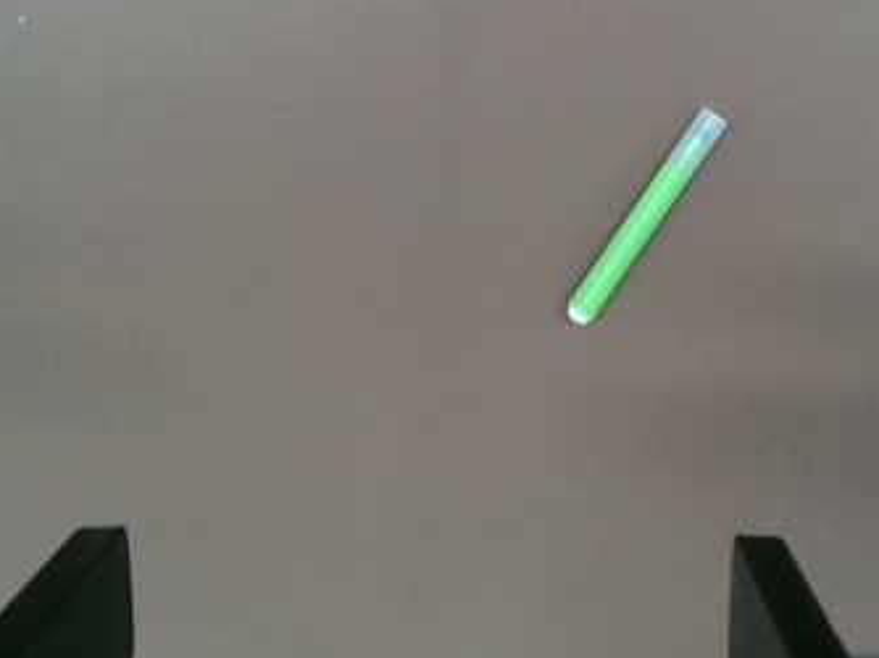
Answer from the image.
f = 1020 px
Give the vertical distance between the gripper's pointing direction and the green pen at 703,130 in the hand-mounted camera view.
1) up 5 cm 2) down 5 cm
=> 1
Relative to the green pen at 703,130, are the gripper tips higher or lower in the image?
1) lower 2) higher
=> 1
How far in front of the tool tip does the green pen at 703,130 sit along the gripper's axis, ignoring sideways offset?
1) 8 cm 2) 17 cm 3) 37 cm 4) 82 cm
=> 3
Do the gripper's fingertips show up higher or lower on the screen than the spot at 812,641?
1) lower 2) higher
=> 2
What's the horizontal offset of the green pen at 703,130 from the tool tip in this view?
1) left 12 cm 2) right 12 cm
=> 2
